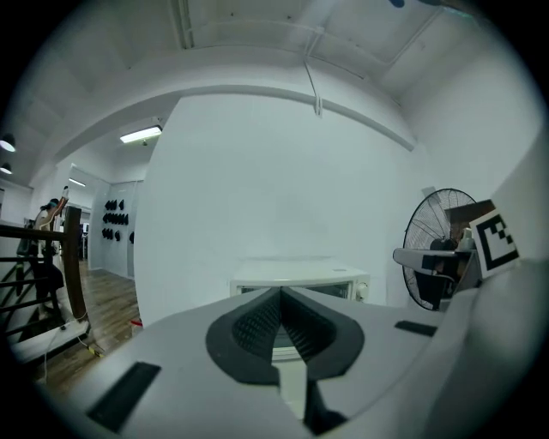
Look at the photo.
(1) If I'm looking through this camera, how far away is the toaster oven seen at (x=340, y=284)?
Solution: about 337 mm
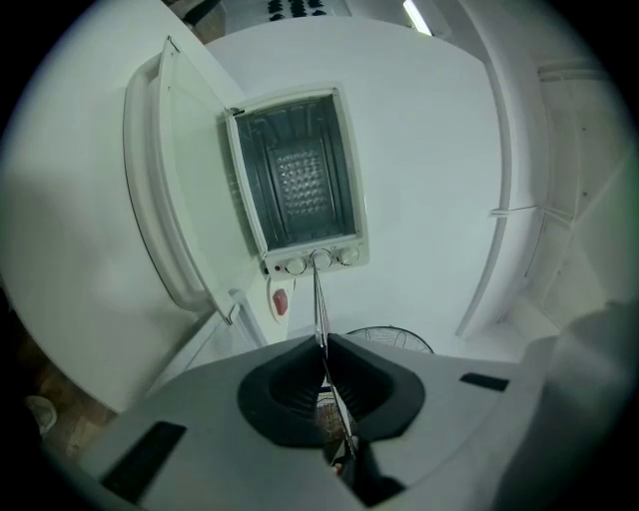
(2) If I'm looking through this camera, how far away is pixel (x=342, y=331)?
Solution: about 887 mm
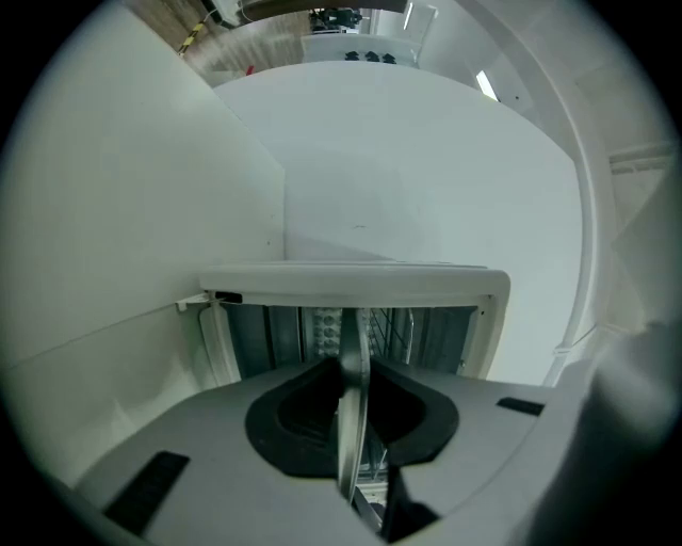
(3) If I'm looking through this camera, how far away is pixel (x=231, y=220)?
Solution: about 167 mm
